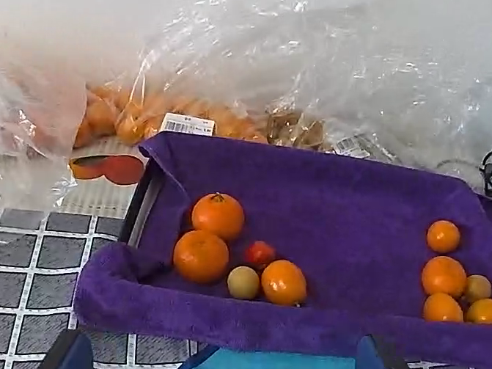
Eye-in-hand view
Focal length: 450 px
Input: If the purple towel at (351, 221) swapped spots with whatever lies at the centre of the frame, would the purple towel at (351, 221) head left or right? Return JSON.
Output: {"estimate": "left"}
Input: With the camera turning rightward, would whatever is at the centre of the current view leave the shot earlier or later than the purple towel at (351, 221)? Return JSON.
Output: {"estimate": "earlier"}
